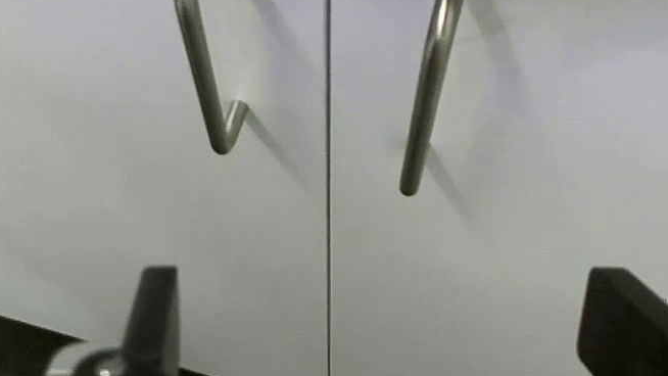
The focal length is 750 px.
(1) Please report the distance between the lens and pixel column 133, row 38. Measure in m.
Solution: 0.317 metres
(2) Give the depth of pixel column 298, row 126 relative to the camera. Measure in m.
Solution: 0.349 metres
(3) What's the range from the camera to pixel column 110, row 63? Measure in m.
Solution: 0.338 metres
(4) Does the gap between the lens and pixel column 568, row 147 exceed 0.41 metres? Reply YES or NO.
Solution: NO
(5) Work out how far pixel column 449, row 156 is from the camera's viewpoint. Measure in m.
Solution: 0.344 metres
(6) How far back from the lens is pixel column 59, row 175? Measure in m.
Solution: 0.461 metres
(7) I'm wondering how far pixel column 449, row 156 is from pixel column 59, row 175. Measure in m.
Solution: 0.254 metres
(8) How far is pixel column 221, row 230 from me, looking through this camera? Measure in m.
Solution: 0.485 metres
